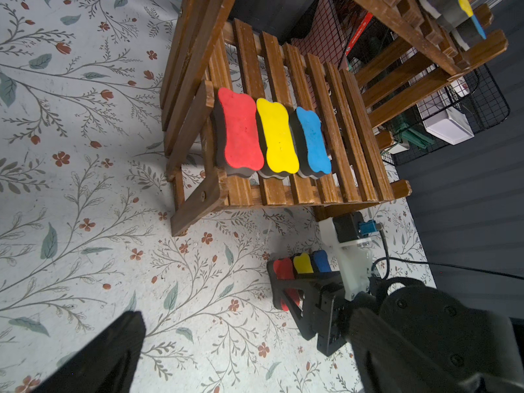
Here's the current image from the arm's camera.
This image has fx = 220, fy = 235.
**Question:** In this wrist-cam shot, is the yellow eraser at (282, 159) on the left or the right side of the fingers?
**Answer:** right

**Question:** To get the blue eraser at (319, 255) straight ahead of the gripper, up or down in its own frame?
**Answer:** down

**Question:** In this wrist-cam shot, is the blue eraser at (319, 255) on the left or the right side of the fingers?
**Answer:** right

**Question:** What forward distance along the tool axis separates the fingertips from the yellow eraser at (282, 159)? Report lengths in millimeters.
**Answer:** 128

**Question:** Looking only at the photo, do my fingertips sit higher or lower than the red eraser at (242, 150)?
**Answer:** lower

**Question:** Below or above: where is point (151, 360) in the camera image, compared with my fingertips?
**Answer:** below

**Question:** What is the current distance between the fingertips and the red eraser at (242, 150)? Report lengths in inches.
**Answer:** 4.6

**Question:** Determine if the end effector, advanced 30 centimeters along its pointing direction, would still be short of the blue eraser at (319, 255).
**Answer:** no

